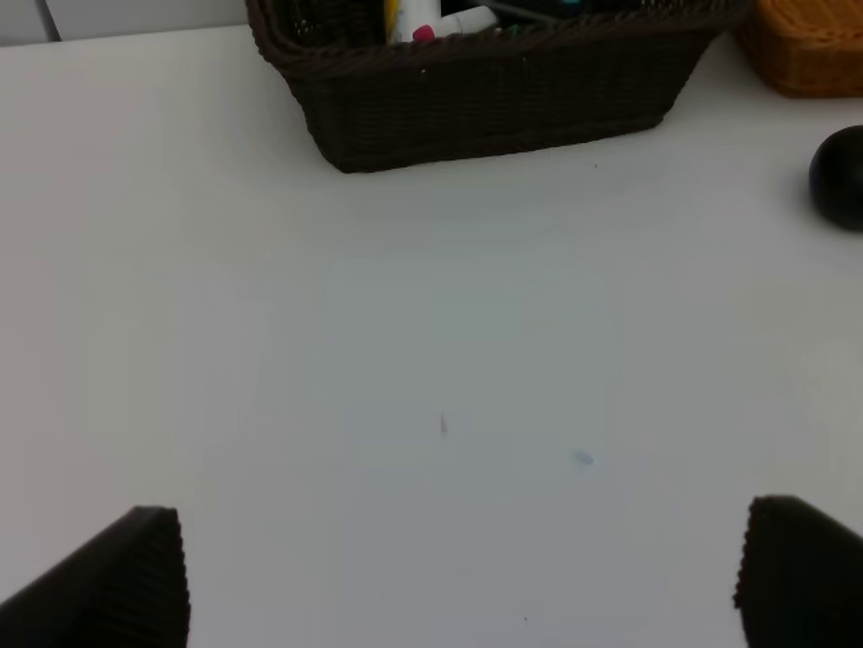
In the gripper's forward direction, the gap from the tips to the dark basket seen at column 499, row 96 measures 0.419 metres.
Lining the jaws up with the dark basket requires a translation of 0.036 metres to the right and 0.009 metres up.
